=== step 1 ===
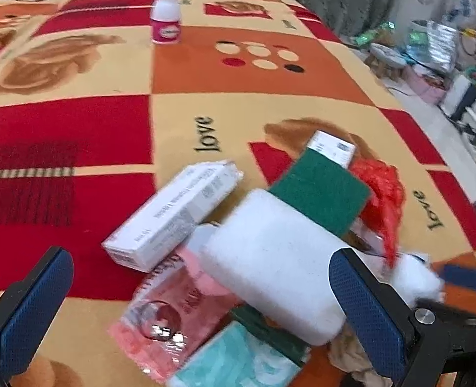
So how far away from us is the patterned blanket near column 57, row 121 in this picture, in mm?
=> The z-distance from the camera to the patterned blanket near column 57, row 121 is 293mm.
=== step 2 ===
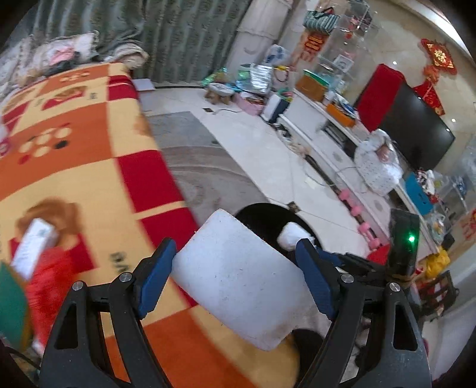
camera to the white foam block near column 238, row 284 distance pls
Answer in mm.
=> From the viewpoint of this photo, the white foam block near column 238, row 284 is 102mm away.
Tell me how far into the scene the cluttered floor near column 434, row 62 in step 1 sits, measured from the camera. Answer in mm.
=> As far as I can tell, the cluttered floor near column 434, row 62 in step 1 is 1648mm from the camera.
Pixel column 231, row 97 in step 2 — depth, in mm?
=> The distance from the camera to pixel column 231, row 97 in step 2 comes out to 1789mm.
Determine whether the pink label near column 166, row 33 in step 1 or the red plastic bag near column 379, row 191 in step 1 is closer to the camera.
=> The nearer to the camera, of the pink label near column 166, row 33 in step 1 and the red plastic bag near column 379, row 191 in step 1, is the red plastic bag.
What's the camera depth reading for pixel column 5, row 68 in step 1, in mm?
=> The distance between the lens and pixel column 5, row 68 in step 1 is 343mm.
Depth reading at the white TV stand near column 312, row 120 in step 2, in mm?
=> From where the picture was taken, the white TV stand near column 312, row 120 in step 2 is about 1420mm away.
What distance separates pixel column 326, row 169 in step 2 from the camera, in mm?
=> Pixel column 326, row 169 in step 2 lies at roughly 1447mm from the camera.
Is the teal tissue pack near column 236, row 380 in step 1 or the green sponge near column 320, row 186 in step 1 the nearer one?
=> Of the teal tissue pack near column 236, row 380 in step 1 and the green sponge near column 320, row 186 in step 1, nearest the camera position is the teal tissue pack.
